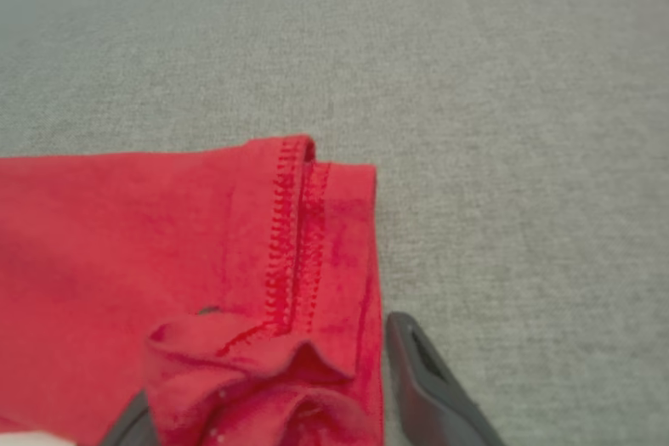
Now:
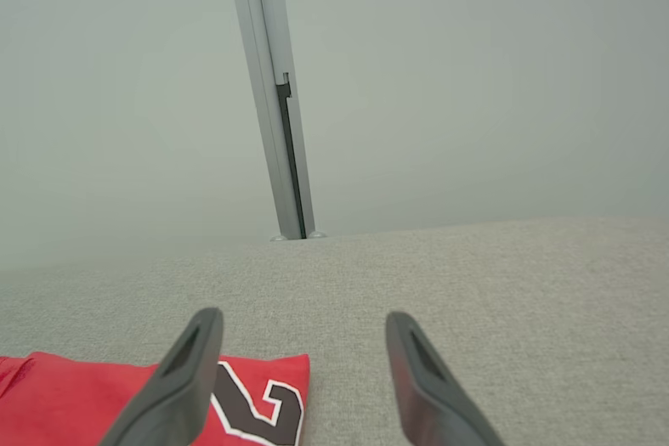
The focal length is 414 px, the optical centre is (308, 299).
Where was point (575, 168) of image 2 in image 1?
out of view
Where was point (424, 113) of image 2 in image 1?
out of view
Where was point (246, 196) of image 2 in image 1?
out of view
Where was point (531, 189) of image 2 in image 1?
out of view
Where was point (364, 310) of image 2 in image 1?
[281, 36]
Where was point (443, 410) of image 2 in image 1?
on the gripper
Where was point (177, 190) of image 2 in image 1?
out of view
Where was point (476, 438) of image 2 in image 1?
on the gripper
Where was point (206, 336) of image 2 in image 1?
moved
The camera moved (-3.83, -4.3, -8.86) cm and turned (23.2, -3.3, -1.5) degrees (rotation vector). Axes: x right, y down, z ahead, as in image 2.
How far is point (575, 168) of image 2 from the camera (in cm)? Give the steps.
In image 1: out of view, so can't triangulate
Depth ≈ 62.3 cm
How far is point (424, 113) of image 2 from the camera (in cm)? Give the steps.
In image 1: out of view, so can't triangulate
Depth ≈ 60.8 cm
